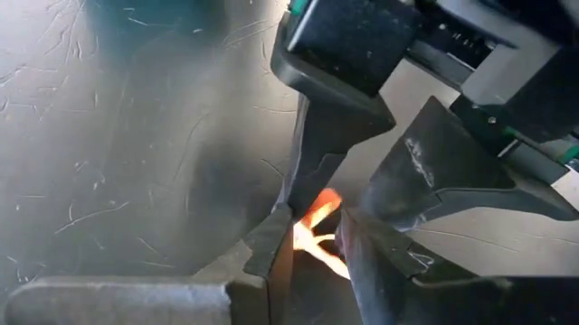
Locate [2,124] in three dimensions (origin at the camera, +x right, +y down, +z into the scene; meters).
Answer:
(-0.128, -0.018, 0.128)

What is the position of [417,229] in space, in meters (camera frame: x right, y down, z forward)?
(0.068, 0.035, 0.158)

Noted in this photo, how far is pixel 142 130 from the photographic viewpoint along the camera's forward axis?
142 mm

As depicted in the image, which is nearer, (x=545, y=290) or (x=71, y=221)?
(x=545, y=290)

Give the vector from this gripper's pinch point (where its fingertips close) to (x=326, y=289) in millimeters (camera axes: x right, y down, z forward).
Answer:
(6, 39, 27)

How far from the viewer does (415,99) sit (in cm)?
19.0

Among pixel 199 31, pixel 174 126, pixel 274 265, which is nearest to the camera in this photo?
pixel 274 265

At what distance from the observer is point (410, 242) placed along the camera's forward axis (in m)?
0.074

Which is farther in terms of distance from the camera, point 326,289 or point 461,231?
point 461,231

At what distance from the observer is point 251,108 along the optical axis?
0.160m

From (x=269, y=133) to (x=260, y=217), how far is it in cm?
4.5

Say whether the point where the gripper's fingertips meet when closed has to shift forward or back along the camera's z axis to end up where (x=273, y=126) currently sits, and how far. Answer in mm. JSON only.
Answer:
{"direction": "forward", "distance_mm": 49}

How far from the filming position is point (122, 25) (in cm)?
15.9

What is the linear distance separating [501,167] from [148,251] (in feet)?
0.441

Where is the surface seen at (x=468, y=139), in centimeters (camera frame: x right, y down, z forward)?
(5.7, -0.8, 9.5)

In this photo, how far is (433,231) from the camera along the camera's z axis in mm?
160

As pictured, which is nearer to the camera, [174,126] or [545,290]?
[545,290]

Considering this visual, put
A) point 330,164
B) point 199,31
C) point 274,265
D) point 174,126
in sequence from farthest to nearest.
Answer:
point 199,31
point 174,126
point 330,164
point 274,265

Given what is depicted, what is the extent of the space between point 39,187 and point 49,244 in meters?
0.025

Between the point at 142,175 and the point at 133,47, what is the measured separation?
0.239ft

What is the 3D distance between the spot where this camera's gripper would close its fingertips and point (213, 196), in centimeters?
5.6

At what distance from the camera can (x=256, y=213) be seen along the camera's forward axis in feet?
0.463

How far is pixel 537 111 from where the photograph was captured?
75 millimetres

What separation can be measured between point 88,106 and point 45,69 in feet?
0.094

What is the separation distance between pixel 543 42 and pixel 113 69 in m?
0.172

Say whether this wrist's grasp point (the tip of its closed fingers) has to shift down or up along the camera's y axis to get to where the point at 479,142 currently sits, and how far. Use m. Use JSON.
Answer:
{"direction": "up", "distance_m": 0.026}

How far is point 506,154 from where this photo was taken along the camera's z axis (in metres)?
0.088
